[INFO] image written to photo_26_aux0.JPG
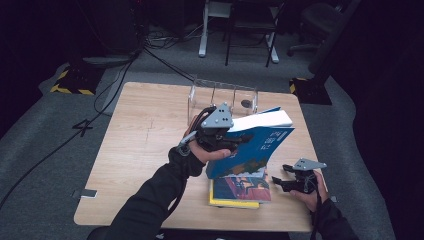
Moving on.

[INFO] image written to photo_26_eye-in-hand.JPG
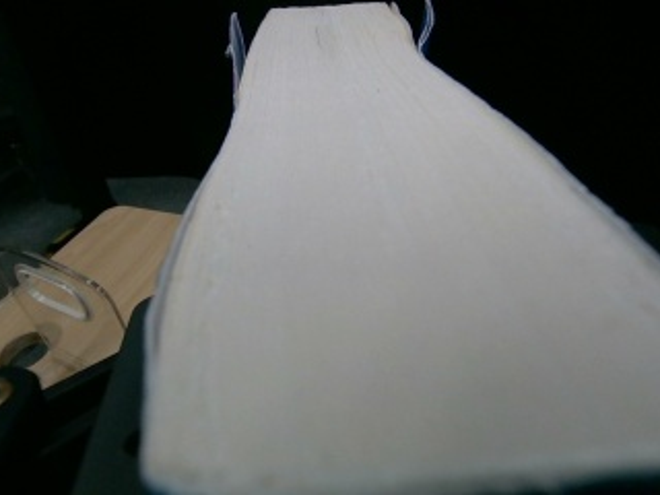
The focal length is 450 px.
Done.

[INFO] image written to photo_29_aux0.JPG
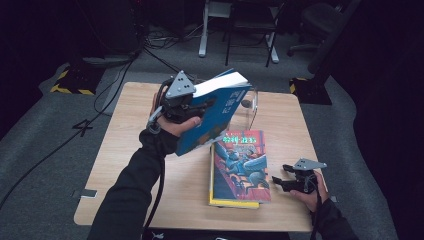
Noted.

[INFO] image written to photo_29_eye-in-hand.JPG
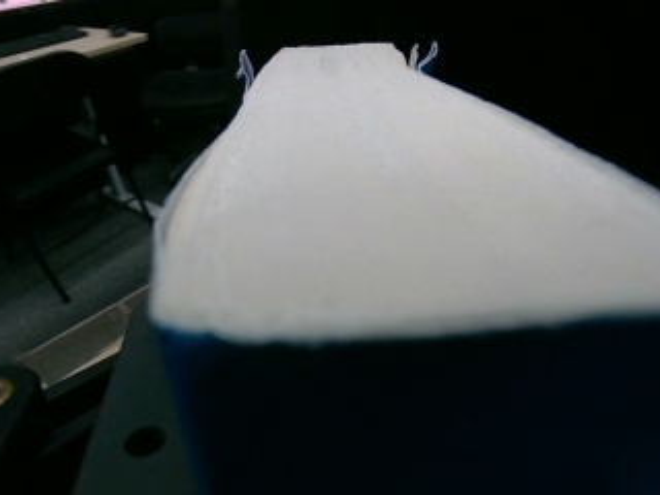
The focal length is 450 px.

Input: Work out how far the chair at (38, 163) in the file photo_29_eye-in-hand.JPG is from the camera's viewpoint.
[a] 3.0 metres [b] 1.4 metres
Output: [b]
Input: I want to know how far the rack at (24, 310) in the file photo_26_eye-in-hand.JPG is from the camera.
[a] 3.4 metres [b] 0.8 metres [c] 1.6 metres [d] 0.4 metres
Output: [d]
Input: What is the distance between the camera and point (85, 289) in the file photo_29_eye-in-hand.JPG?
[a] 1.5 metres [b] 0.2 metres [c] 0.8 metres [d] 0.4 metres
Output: [a]
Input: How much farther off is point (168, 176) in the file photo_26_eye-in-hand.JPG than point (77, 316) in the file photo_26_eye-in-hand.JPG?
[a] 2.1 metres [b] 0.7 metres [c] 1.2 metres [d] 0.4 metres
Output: [c]
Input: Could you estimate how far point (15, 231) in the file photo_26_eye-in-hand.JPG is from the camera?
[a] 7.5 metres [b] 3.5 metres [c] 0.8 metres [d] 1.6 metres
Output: [d]
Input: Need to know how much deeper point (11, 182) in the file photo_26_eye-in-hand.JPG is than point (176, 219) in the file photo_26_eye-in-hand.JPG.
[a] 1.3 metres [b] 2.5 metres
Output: [a]
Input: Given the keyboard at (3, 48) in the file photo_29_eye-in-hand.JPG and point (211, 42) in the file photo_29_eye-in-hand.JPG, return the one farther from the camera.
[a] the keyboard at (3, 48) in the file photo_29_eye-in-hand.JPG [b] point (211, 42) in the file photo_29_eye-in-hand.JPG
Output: [b]
